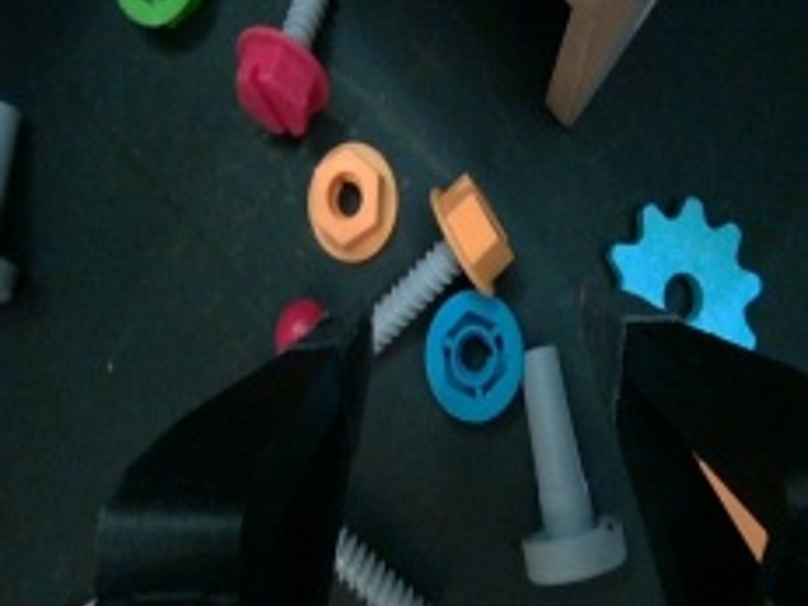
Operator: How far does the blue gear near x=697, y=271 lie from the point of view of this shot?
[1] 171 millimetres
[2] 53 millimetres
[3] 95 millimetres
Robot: 1
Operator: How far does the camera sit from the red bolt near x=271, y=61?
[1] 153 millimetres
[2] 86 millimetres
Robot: 1
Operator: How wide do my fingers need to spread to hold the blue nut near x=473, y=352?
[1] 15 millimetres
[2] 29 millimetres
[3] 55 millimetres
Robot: 2
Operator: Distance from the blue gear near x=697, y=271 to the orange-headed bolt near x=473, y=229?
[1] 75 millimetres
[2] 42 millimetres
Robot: 1
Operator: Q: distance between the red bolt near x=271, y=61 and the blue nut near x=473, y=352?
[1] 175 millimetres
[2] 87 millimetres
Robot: 2
